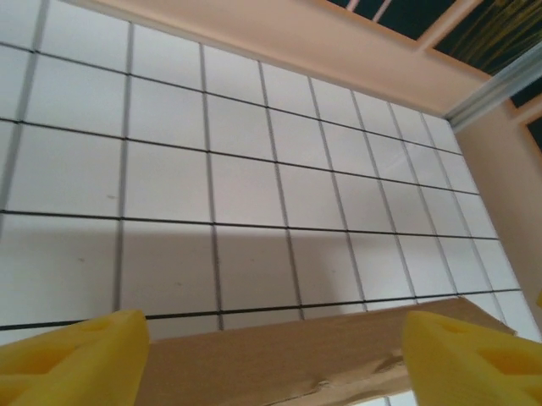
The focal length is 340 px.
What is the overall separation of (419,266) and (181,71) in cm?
45.9

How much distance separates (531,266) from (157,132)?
728mm

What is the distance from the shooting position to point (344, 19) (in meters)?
0.551

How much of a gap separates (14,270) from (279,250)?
0.866 feet

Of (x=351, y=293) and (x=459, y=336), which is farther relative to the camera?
(x=351, y=293)

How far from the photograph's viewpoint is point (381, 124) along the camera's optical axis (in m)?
0.644

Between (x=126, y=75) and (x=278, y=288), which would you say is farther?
(x=126, y=75)

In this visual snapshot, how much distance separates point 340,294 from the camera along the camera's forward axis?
0.428m

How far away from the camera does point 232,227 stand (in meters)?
0.398

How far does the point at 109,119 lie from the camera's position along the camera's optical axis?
385mm

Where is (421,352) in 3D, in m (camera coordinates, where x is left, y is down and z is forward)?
(-0.038, 0.037, 0.084)

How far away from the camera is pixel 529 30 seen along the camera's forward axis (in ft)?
2.064

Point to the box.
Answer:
[279, 364]

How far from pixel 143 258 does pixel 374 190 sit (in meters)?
0.376

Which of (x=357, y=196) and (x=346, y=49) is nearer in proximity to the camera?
(x=357, y=196)

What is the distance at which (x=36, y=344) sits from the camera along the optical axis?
0.071m

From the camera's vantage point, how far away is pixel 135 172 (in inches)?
14.62

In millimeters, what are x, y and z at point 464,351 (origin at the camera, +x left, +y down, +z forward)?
(-40, 30, 69)
